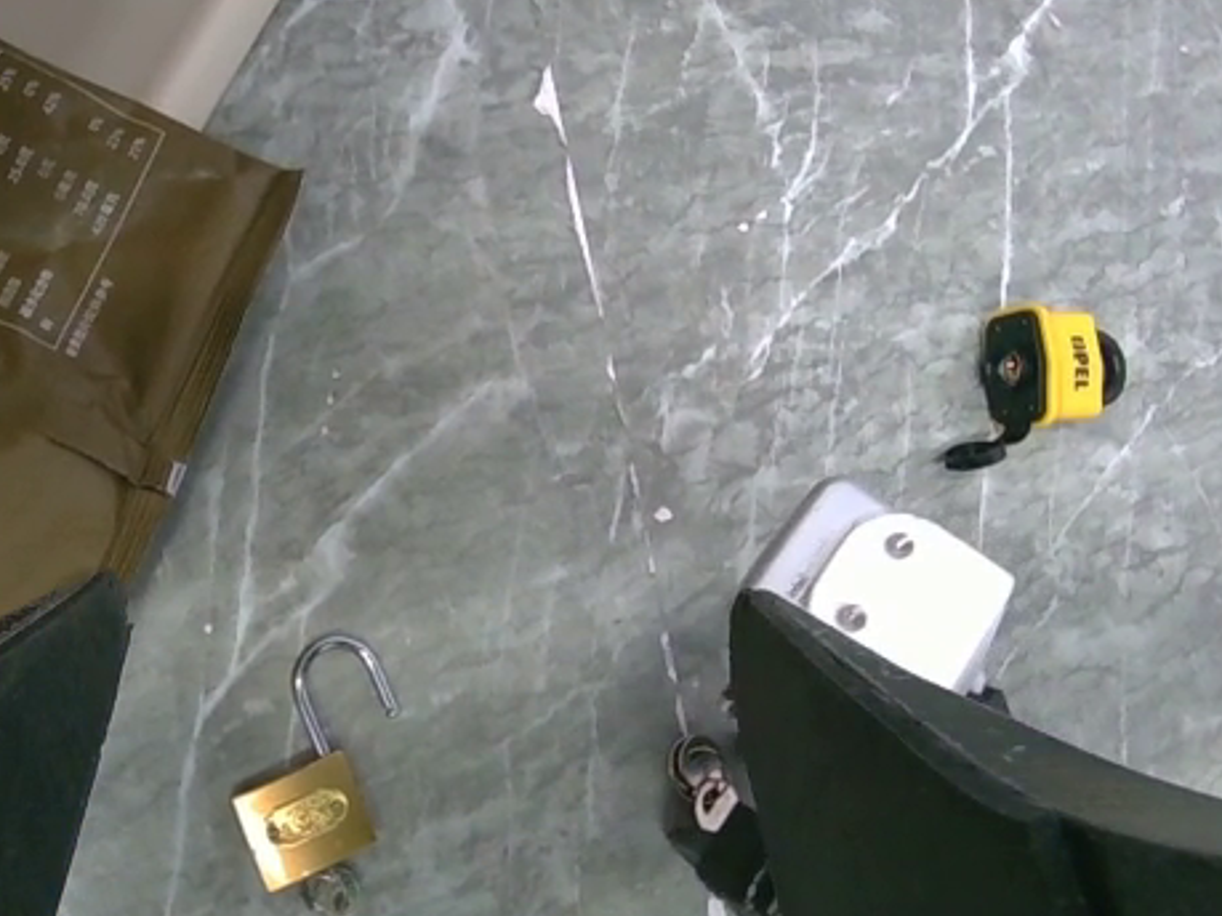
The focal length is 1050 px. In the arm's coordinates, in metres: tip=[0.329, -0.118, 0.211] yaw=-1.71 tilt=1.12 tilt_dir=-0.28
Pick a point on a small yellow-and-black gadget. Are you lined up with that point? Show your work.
Small yellow-and-black gadget: at (1052, 368)
Spot straight below the gripper: (275, 663)
Error right in the picture ≈ 0.290 m
Error up in the picture ≈ 0.119 m
Picture right, in the arm's axes = (cos(yaw), sin(yaw)) = (cos(-1.71), sin(-1.71)) = (-0.139, -0.990)
Picture up, in the arm's axes = (-sin(yaw), cos(yaw)) = (0.990, -0.139)
Move = error right * picture right + error up * picture up = 0.290 * (-0.139, -0.990) + 0.119 * (0.990, -0.139) = (0.077, -0.304) m
Target = tip + move = (0.329, -0.118) + (0.077, -0.304) = (0.406, -0.422) m
Distance to move = sqrt(0.077^2 + (-0.304)^2) = 0.314 m
Lined up (within 0.02 m)? 0.314 >= 0.02, so no
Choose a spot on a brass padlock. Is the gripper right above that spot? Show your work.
Brass padlock: at (307, 824)
Spot straight below the gripper: (275, 663)
Error right in the picture ≈ 0.011 m
Error up in the picture ≈ -0.049 m
Picture right, in the arm's axes = (cos(yaw), sin(yaw)) = (cos(-1.71), sin(-1.71)) = (-0.139, -0.990)
Picture up, in the arm's axes = (-sin(yaw), cos(yaw)) = (0.990, -0.139)
Move = error right * picture right + error up * picture up = 0.011 * (-0.139, -0.990) + (-0.049) * (0.990, -0.139) = (-0.050, -0.004) m
Target = tip + move = (0.329, -0.118) + (-0.050, -0.004) = (0.279, -0.122) m
Distance to move = sqrt((-0.050)^2 + (-0.004)^2) = 0.050 m
Lined up (within 0.02 m)? 0.050 >= 0.02, so no
